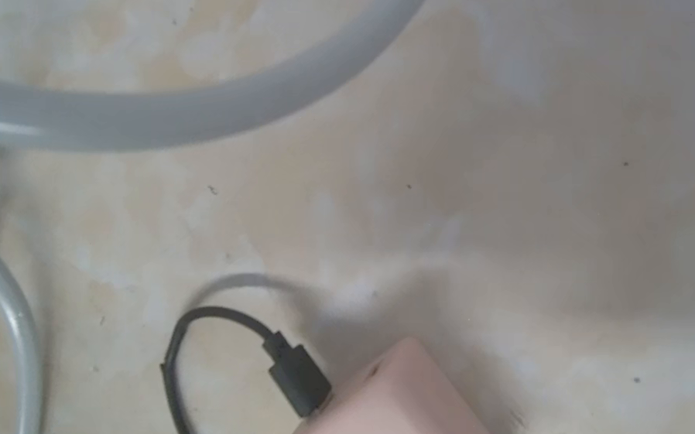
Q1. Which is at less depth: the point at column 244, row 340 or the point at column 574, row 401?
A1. the point at column 574, row 401

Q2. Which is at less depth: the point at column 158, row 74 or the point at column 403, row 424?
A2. the point at column 403, row 424

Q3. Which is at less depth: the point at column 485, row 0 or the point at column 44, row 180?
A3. the point at column 485, row 0

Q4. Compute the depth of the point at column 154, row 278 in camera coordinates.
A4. about 159 millimetres

